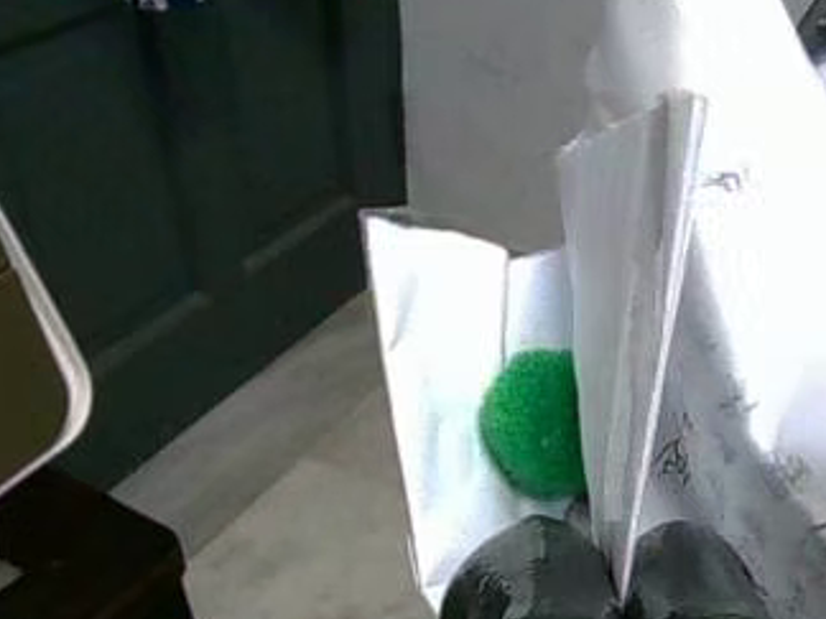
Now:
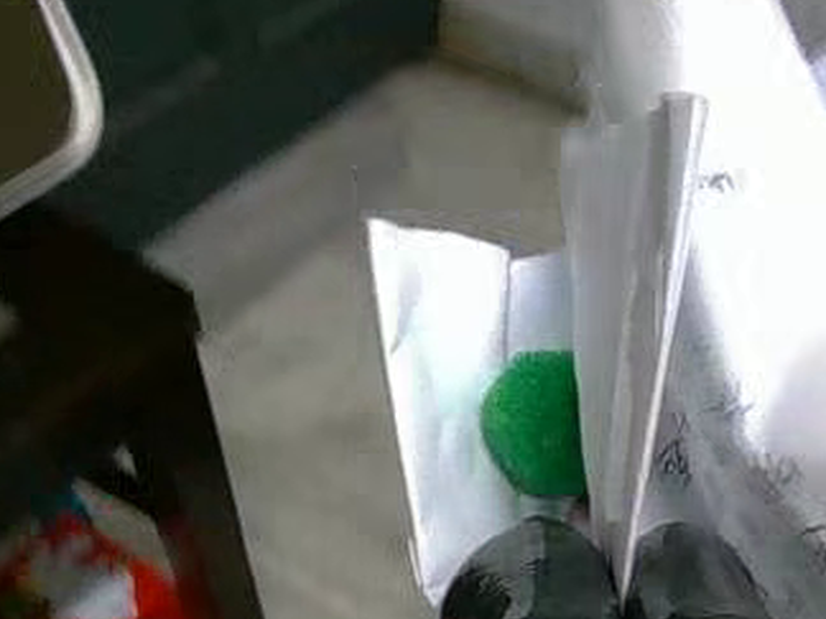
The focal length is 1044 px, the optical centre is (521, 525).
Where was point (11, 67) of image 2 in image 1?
[12, 372]
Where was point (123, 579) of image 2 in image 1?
out of view
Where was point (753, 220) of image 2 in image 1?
moved
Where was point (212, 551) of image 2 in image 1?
out of view
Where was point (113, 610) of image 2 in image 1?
out of view
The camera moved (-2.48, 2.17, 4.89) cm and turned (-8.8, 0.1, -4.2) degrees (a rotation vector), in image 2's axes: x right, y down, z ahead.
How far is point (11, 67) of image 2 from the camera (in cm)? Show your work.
Match in image 1: (12, 372)
Lens distortion: small
Without the rotation = (12, 372) rotated by (8.8, -0.1, 4.2) degrees = (9, 164)
Parallax in y = 164 − 67 = 97 px
Pixels from centre = 164 − 525 = -361 px
Depth = (focal length × move down − pixels from centre × move ahead) / parallax = (1044 × 2.17 − (-361) × 4.89) / 97 = (2265.48 − (-1765.29)) / 97 = 4030.77 / 97 = 41.6 cm
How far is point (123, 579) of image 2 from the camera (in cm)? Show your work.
Match in image 1: out of view, so can't triangulate
Estimated depth ≈ 81.9 cm
